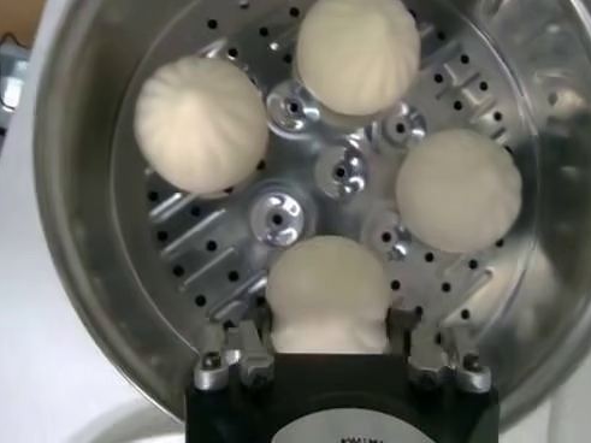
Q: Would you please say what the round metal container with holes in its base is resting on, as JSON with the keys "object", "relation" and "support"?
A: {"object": "round metal container", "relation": "on", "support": "white surface"}
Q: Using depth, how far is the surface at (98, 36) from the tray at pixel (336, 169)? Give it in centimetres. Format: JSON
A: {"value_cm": 14.6}
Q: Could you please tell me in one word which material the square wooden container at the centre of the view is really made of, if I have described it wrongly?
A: Metal
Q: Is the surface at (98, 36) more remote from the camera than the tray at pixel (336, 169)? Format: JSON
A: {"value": false}
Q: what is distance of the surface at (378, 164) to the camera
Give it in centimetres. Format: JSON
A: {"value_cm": 26.0}
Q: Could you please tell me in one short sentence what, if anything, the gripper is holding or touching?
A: The gripper appears to be holding or touching a pale, round bun.
